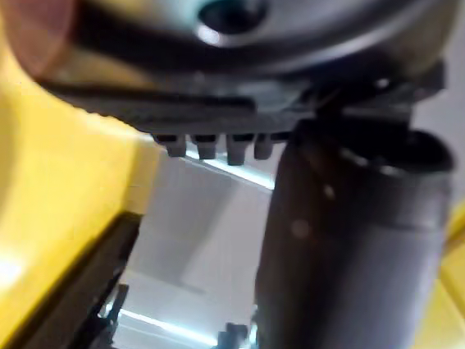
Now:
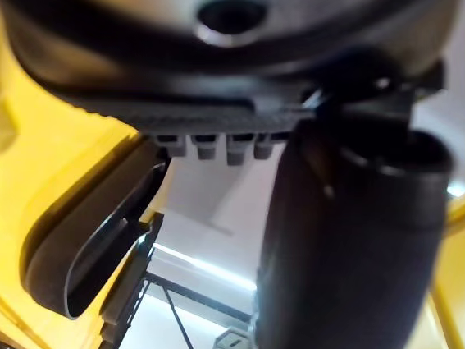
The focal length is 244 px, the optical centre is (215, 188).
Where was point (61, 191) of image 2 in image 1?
[27, 311]
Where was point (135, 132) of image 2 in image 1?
[99, 228]
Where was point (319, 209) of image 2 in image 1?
on the gripper
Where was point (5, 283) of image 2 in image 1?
out of view
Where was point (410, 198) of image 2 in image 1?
on the gripper
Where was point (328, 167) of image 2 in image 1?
on the gripper
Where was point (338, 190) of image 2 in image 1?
on the gripper
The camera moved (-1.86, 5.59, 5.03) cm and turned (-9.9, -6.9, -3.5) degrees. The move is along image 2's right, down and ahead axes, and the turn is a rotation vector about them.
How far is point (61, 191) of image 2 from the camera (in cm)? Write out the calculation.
Same point in image 1: (27, 311)
Lens distortion: small
Without the rotation = (27, 311) rotated by (9.9, 6.9, 3.5) degrees = (75, 246)
Disparity in y = 246 - 191 = 55 px
Pixels from centre = 246 - 188 = 58 px
Depth = (focal length * move down - pixels from centre * move ahead) / disparity = (244 * 5.59 - 58 * 5.03) / 55 = (1363.96 - 291.74) / 55 = 1072.22 / 55 = 19.5 cm
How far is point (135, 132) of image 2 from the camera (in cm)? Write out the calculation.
Same point in image 1: (99, 228)
Lens distortion: small
Without the rotation = (99, 228) rotated by (9.9, 6.9, 3.5) degrees = (133, 179)
Disparity in y = 179 - 132 = 47 px
Pixels from centre = 179 - 188 = -9 px
Depth = (focal length * move down - pixels from centre * move ahead) / disparity = (244 * 5.59 - (-9) * 5.03) / 47 = (1363.96 - (-45.27)) / 47 = 1409.23 / 47 = 30.0 cm
